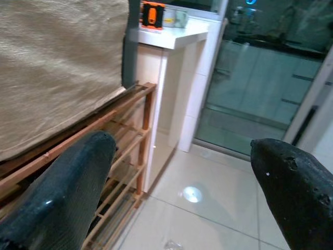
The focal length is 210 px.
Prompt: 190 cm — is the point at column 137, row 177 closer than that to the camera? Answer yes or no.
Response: yes

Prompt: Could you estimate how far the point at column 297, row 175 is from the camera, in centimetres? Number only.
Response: 6.9

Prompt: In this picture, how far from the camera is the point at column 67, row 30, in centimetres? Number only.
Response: 32.1

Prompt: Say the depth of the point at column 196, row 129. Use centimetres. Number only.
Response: 138.7

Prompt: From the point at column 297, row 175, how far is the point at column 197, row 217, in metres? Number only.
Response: 0.982

